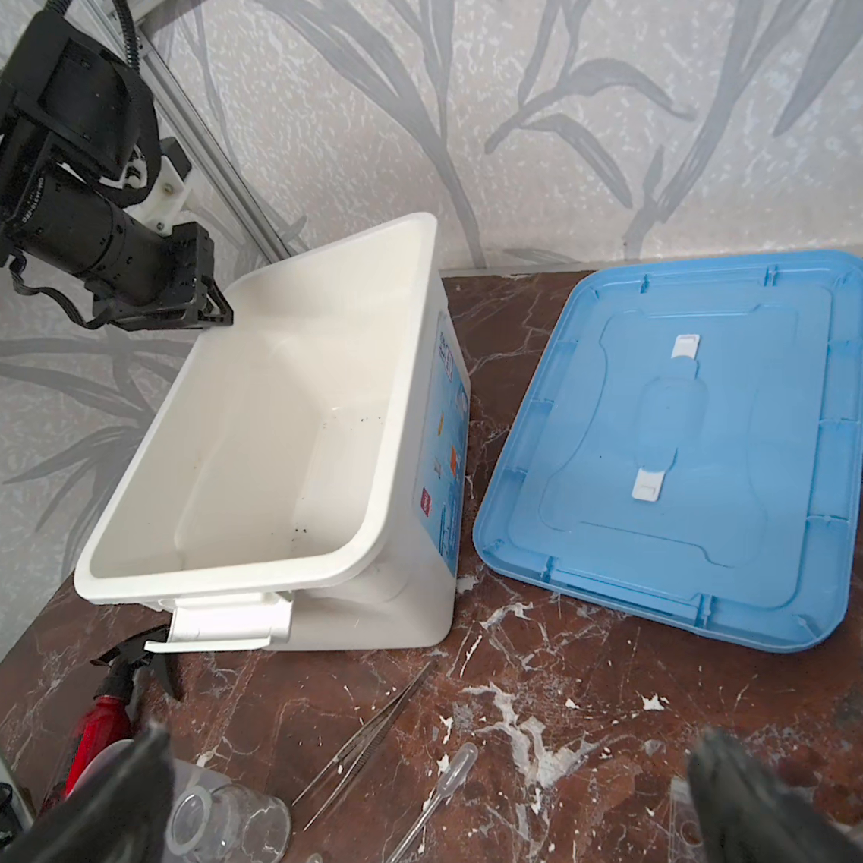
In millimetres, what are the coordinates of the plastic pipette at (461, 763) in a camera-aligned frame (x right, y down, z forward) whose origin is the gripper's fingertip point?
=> 26, 139, 247
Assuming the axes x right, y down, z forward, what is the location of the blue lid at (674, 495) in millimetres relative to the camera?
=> 187, 26, 384
